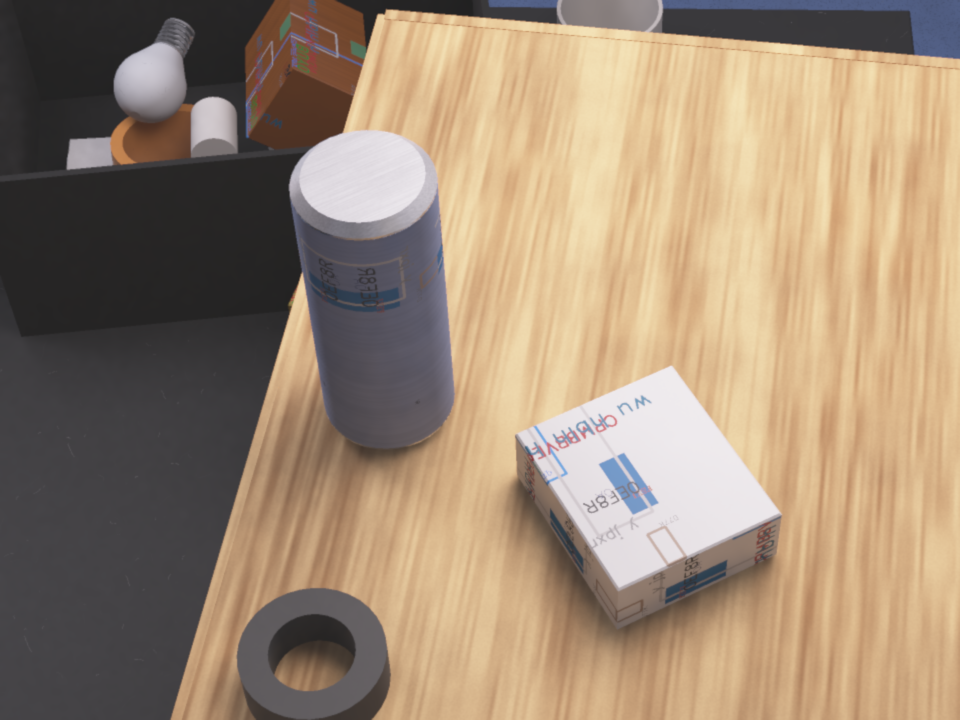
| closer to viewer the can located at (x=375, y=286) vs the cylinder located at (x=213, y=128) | can |
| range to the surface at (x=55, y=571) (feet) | 4.7 |
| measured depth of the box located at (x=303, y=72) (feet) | 4.9 |
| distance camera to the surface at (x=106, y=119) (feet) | 5.6 |
